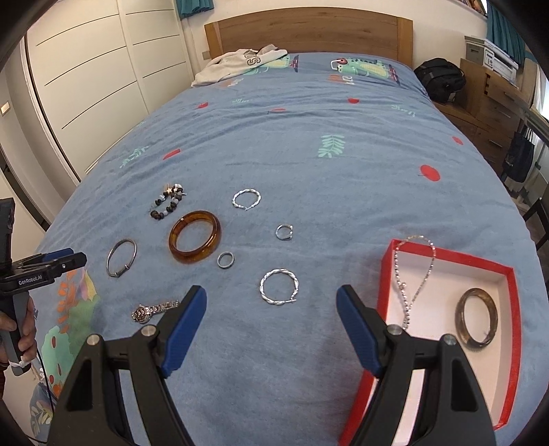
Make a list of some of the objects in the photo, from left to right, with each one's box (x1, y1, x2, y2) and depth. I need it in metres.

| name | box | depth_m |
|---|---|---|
| silver watch | [131, 301, 179, 324] | 0.212 |
| black bead bracelet | [150, 184, 186, 220] | 0.333 |
| amber brown bangle | [168, 210, 222, 263] | 0.245 |
| white sweatshirt | [191, 44, 288, 87] | 0.981 |
| silver bead bracelet | [394, 235, 436, 330] | 0.175 |

